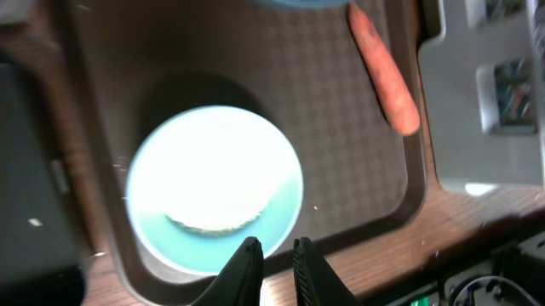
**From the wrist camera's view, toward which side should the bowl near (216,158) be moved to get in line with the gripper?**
Right.

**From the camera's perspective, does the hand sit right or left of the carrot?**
Left.

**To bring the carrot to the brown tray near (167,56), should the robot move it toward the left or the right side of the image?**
Left.

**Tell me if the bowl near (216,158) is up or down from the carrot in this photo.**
Down.

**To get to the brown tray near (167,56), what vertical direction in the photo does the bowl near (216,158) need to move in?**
Up.

